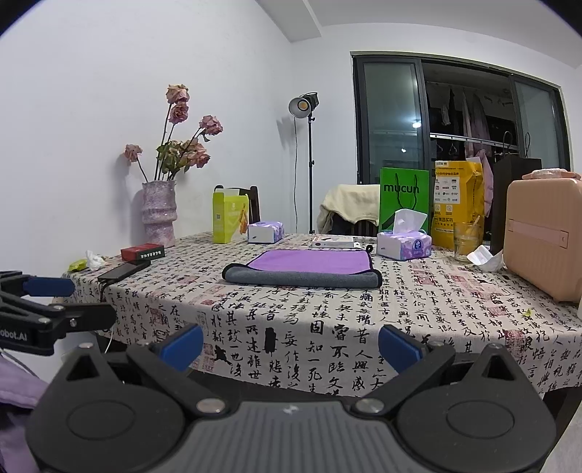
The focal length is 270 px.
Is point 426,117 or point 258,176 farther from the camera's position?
point 426,117

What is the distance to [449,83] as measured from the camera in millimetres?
2469

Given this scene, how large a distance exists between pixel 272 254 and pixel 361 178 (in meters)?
1.818

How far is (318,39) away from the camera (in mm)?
1946

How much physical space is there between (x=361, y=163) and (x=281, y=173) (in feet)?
2.399

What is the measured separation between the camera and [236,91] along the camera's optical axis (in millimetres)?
1371

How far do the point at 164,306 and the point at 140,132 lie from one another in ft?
2.473

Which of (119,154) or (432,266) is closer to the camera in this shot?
(432,266)

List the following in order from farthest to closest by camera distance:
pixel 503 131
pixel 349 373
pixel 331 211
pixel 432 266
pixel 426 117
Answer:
pixel 503 131 > pixel 426 117 > pixel 331 211 > pixel 432 266 > pixel 349 373

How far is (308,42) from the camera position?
6.490 feet

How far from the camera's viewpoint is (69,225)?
59.4cm

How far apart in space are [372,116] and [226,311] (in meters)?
2.396

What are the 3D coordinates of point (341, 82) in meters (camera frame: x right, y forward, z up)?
(0.445, 2.027, 1.620)

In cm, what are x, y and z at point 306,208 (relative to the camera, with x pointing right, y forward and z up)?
(11.9, 222.0, 44.7)

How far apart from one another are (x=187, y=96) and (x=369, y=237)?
830 millimetres

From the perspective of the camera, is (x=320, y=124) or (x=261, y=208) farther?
(x=320, y=124)

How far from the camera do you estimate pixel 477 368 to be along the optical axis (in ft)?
0.208

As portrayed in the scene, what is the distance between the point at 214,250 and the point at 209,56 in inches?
43.24

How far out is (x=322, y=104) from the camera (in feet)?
6.939

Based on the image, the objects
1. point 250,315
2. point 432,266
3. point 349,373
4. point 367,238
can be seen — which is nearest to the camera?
point 349,373

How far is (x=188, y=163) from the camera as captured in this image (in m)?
0.802

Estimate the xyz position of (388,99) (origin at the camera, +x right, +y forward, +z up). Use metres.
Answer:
(0.882, 2.041, 1.490)

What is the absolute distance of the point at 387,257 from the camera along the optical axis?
695 millimetres
